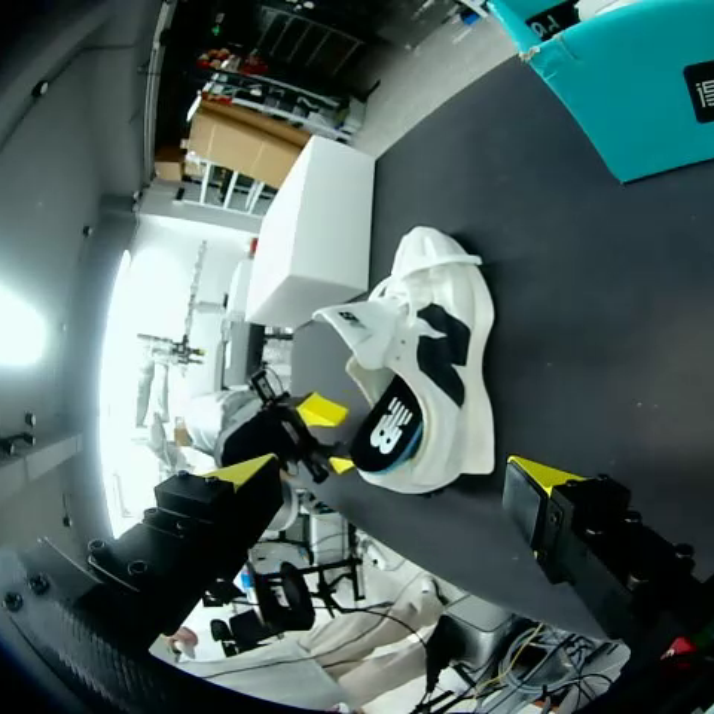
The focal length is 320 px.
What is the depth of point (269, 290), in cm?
52.7
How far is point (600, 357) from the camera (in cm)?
21.5
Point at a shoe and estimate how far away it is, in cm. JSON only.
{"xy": [414, 338], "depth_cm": 27.8}
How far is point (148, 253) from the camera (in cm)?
346.9
